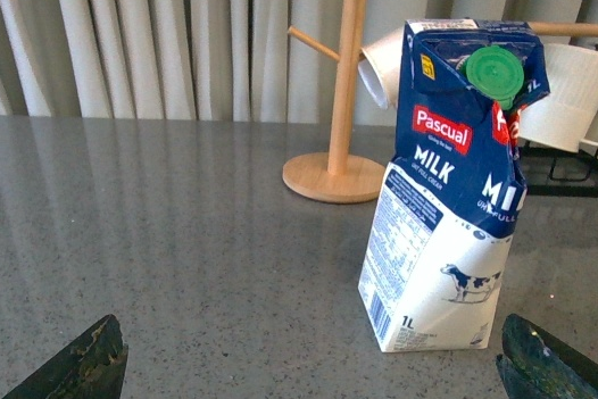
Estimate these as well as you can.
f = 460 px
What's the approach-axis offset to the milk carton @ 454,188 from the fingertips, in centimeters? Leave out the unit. 15.0
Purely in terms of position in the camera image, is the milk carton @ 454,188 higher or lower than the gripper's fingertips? higher
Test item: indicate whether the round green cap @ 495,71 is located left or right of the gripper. right
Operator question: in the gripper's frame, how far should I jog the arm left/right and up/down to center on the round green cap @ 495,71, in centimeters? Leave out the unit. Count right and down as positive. (10.9, -2.3)
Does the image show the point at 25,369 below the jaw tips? yes
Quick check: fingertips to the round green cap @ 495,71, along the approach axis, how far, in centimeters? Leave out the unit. 16.1
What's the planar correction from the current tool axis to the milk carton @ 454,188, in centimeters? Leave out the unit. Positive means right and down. (9.7, 3.8)
